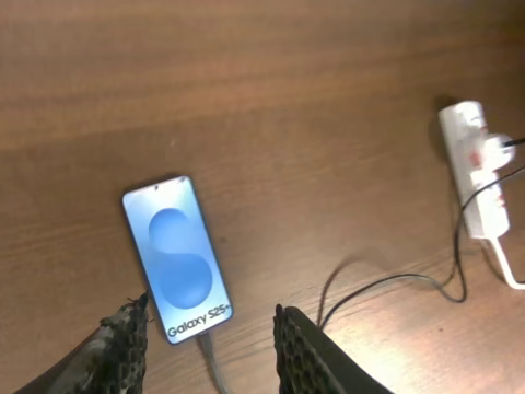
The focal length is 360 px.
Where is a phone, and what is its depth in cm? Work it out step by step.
Pixel: (163, 209)
Edge pixels: (154, 184), (202, 332)
Span in pixels = sqrt((202 - 154)**2 + (332 - 184)**2) = 156 px
Actual span ~ 15.7 cm
Depth = focal length * actual span / span in pixels = 360 * 15.7 / 156 = 36.2 cm
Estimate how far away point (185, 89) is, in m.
0.389
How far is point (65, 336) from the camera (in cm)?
32.0
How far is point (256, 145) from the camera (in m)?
0.416
